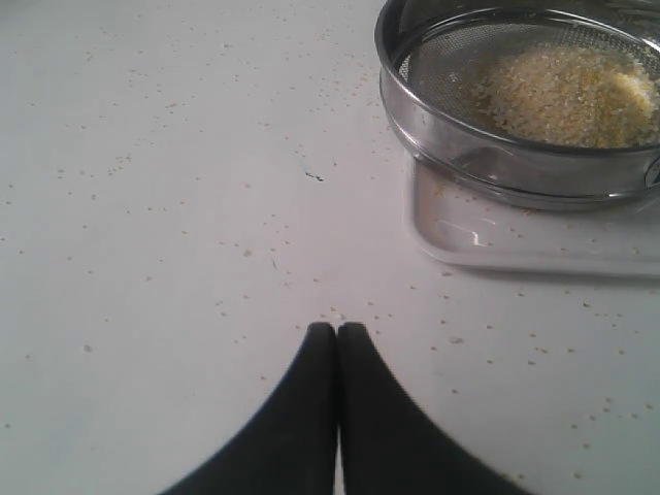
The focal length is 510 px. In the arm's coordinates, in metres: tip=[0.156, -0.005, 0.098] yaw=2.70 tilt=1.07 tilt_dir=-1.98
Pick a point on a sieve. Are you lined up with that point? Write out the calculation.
Sieve: at (436, 45)
Going straight down, the gripper lands at: (345, 487)
Gap right in the image ≈ 0.072 m
Gap up in the image ≈ 0.287 m
Image right, in the arm's axes = (cos(yaw), sin(yaw)) = (cos(2.70), sin(2.70)) = (-0.904, 0.427)
Image up, in the arm's axes = (-sin(yaw), cos(yaw)) = (-0.427, -0.904)
Move = gap right × image right + gap up × image up = 0.072 × (-0.904, 0.427) + 0.287 × (-0.427, -0.904) = (-0.188, -0.229) m
Goal = tip + move = (0.156, -0.005) + (-0.188, -0.229) = (-0.032, -0.234) m
Distance to move = √((-0.188)² + (-0.229)²) = 0.296 m
Lined up (within 0.02 m)? 0.296 ≥ 0.02, so no
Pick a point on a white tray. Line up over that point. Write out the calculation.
White tray: at (464, 229)
Going straight down, the gripper lands at: (345, 487)
Gap right in the image ≈ 0.068 m
Gap up in the image ≈ 0.127 m
Image right, in the arm's axes = (cos(yaw), sin(yaw)) = (cos(2.70), sin(2.70)) = (-0.904, 0.427)
Image up, in the arm's axes = (-sin(yaw), cos(yaw)) = (-0.427, -0.904)
Move = gap right × image right + gap up × image up = 0.068 × (-0.904, 0.427) + 0.127 × (-0.427, -0.904) = (-0.116, -0.086) m
Goal = tip + move = (0.156, -0.005) + (-0.116, -0.086) = (0.040, -0.091) m
Distance to move = √((-0.116)² + (-0.086)²) = 0.144 m
Lined up already (within 0.02 m)? 0.144 ≥ 0.02, so no
